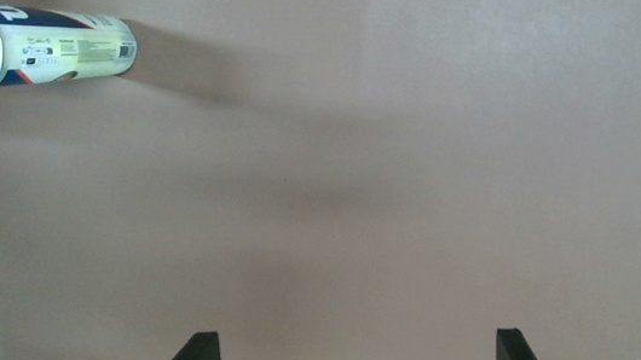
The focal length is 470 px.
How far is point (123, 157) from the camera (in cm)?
63.5
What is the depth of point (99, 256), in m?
0.67
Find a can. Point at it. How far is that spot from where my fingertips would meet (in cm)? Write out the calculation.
Where the fingertips would meet: at (358, 337), depth ≈ 16.4 cm
Can: at (46, 45), depth ≈ 45.1 cm
Forward = object depth − fingertip depth = 45.1 − 16.4 = 28.7 cm
Right of the fingertips ≈ -32.3 cm
Down from the fingertips ≈ -17.9 cm
Total distance = √(forward² + right² + down²) = √(28.7² + (-32.3)² + (-17.9)²) = 46.8 cm
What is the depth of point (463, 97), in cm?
58.5
